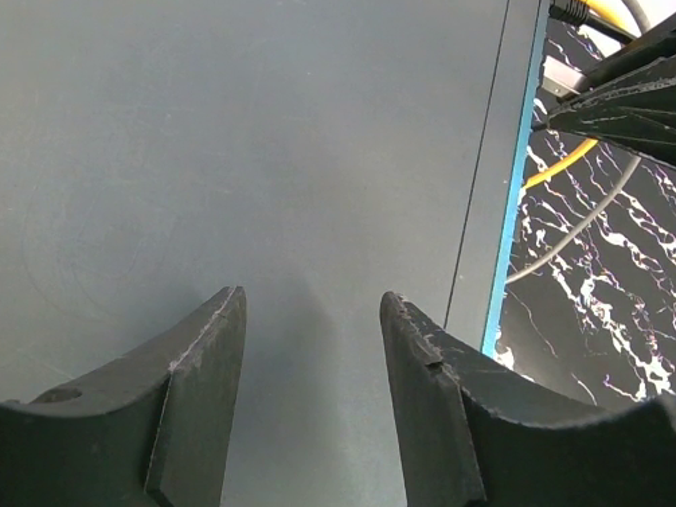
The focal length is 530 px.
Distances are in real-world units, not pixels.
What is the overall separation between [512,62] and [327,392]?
167 mm

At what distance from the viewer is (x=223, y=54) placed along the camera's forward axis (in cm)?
20.2

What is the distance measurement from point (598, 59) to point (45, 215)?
75.4cm

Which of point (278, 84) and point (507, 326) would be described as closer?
point (278, 84)

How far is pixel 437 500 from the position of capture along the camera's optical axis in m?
0.09

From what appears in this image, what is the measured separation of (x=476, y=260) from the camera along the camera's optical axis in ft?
0.67

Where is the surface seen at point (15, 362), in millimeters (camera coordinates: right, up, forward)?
(-100, -34, 158)

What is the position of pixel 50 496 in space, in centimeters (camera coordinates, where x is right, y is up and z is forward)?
(-2.8, -2.4, 5.1)

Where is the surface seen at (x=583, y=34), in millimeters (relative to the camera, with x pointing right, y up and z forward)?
(341, 304, 723)

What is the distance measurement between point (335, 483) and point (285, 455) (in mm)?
19

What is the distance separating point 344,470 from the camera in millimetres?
174

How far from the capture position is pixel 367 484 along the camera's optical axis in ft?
0.57

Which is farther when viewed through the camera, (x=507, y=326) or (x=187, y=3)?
(x=507, y=326)

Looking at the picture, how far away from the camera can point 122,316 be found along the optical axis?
0.555 feet

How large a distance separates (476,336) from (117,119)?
6.06 inches

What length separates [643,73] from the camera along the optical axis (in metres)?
0.24

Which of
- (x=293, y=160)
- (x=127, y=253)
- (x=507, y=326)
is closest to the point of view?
(x=127, y=253)

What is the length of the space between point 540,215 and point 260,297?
50.9cm

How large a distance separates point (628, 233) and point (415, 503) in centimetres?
63.3

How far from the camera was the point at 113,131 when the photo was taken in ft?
0.60

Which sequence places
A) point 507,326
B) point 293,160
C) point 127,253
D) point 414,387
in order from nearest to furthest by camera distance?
point 414,387, point 127,253, point 293,160, point 507,326

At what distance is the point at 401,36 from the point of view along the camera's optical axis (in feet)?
0.74

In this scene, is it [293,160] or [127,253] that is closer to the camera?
[127,253]
